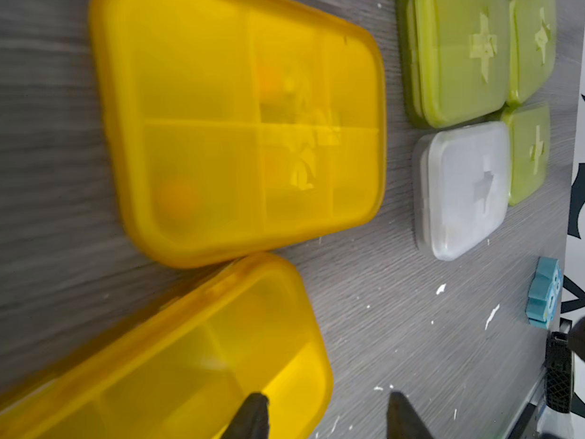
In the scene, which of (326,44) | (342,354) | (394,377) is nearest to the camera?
(326,44)

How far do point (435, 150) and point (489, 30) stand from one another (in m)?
0.072

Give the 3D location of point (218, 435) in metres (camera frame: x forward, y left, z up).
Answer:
(0.088, 0.020, -0.056)

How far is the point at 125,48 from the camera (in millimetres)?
74

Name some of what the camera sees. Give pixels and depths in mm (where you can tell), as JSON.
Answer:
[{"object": "clear pillbox", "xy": [461, 185]}, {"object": "small blue toy", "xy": [544, 298], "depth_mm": 330}]

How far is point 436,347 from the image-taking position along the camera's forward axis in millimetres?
214

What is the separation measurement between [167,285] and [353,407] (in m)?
0.119

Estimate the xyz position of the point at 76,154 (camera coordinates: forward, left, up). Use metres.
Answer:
(0.085, 0.053, 0.015)

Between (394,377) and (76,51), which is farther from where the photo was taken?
(394,377)

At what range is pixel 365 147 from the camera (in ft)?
0.388

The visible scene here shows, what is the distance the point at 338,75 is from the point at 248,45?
0.110ft

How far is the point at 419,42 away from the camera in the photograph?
5.84 inches

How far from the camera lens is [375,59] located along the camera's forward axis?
11.8 cm

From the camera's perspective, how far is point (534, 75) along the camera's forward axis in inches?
8.79

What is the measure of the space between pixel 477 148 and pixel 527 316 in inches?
11.22

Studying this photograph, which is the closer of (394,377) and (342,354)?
(342,354)

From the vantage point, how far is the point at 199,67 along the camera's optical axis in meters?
0.082

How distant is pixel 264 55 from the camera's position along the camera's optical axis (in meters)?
0.091
